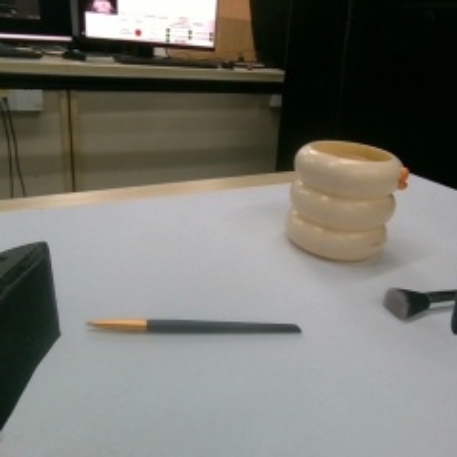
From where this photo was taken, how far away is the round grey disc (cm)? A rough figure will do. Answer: I don't see a round grey disc.
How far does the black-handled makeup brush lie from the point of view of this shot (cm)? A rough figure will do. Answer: Approx. 32 cm.
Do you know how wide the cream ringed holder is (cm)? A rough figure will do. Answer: Approx. 10 cm.
